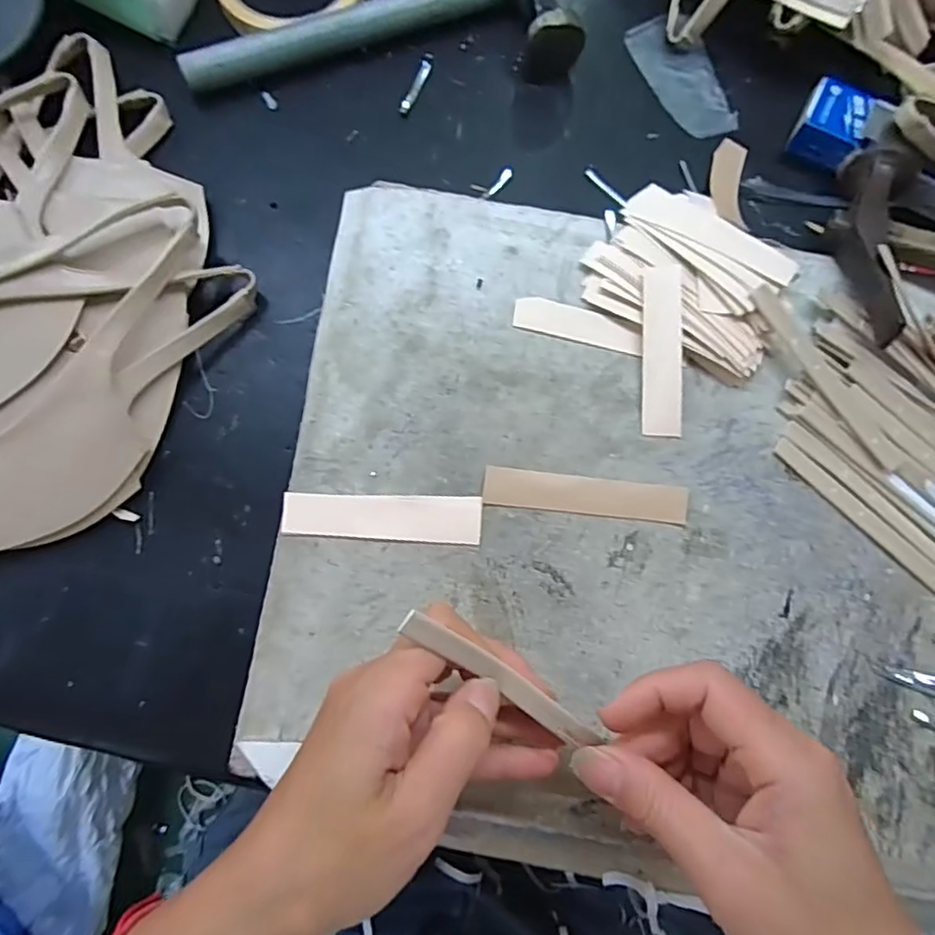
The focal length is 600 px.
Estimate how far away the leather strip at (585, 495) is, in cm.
28.8
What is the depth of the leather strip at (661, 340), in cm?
30.1
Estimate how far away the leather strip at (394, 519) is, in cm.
28.1
